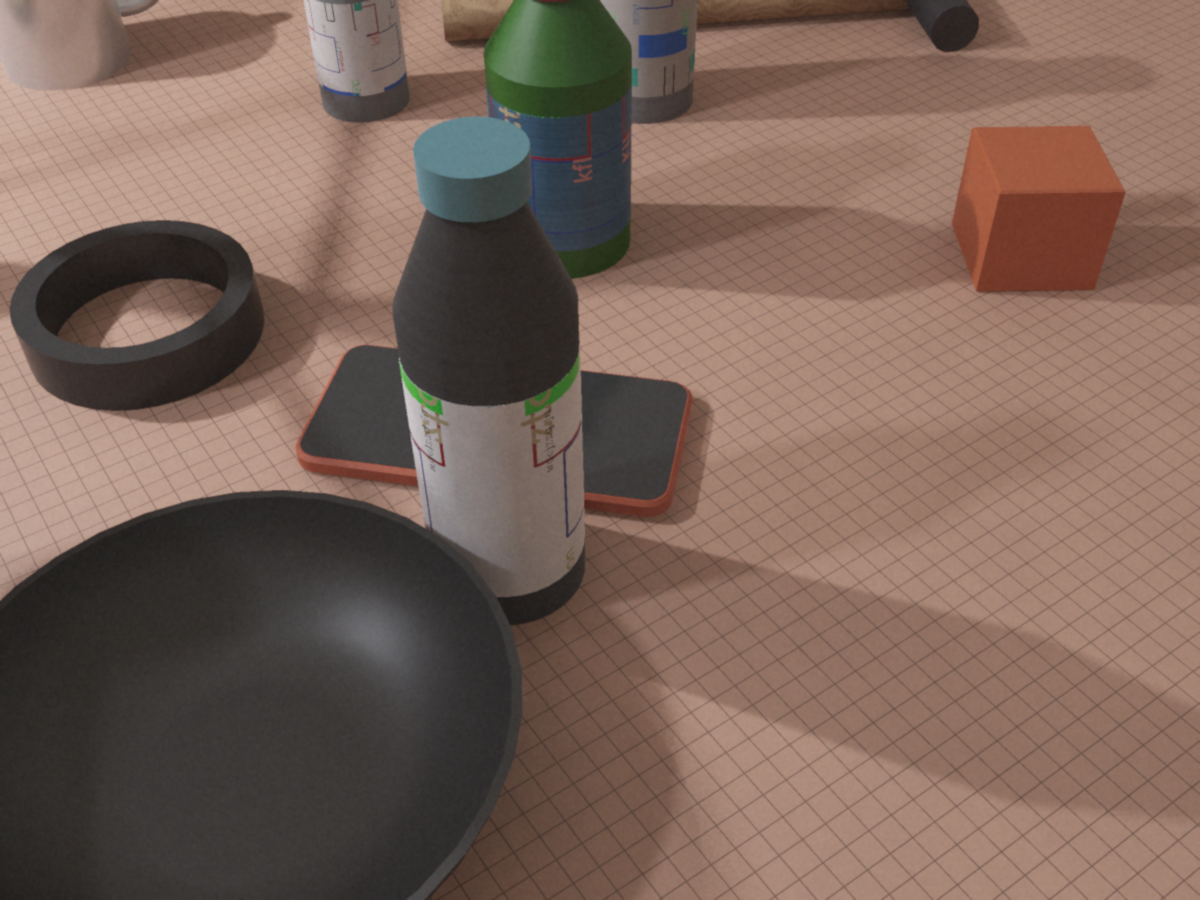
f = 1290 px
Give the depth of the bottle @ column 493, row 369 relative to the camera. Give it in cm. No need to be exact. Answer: 35
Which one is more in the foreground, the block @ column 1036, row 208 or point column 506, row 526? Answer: point column 506, row 526
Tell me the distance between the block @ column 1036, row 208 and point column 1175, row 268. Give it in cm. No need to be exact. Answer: 9
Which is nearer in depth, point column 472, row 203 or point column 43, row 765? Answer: point column 472, row 203
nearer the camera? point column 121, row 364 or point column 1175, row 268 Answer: point column 121, row 364
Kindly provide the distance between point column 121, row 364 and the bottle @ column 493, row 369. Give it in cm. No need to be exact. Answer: 21
